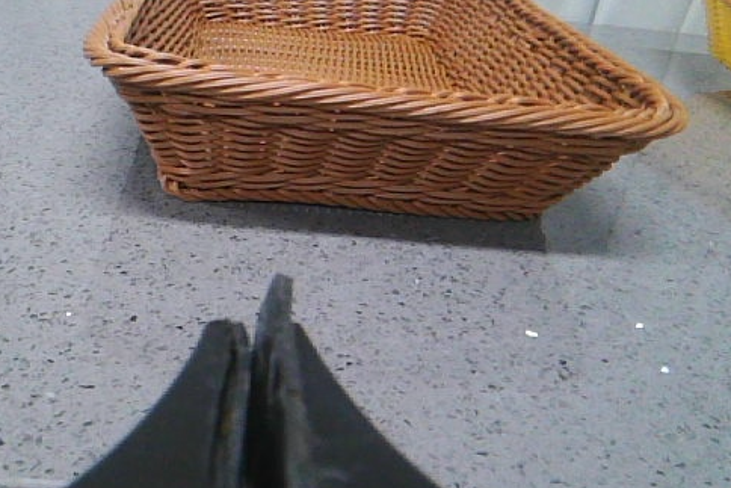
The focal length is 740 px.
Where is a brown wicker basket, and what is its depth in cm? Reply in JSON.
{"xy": [381, 136], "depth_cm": 28.3}
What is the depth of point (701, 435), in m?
0.22
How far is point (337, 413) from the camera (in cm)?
8.7
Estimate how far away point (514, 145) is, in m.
0.28
